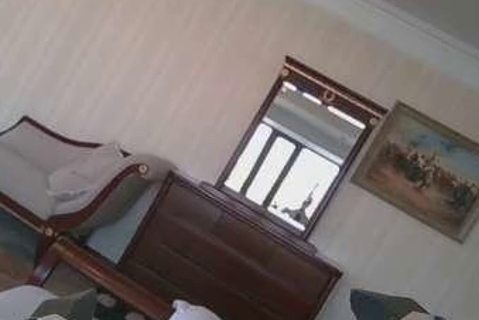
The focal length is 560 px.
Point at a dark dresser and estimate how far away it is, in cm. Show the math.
Position in the image: (202, 249)
Edge pixels: (145, 217), (315, 314)
Span in pixels = √((315 - 145)² + (314 - 217)²) = 196 px
Actual span ≈ 112.8 cm
Distance from the camera = focal length · actual span / span in pixels = 560 · 112.8 / 196 = 322.3 cm
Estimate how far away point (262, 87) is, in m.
3.74
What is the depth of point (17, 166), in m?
3.42
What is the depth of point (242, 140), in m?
3.67
